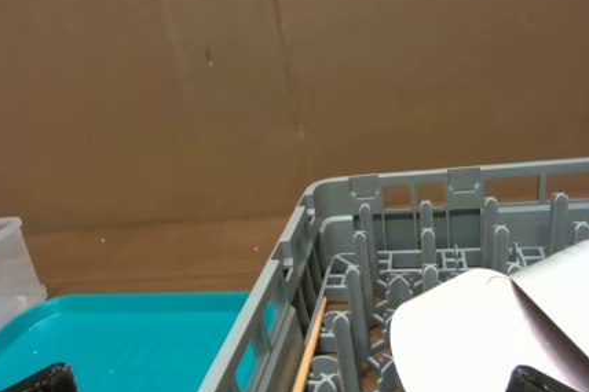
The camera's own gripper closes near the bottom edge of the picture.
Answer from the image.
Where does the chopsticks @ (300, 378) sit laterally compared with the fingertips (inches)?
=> right 0.3
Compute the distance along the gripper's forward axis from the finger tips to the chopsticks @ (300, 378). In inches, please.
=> 7.1
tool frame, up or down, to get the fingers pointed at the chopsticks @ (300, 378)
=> down
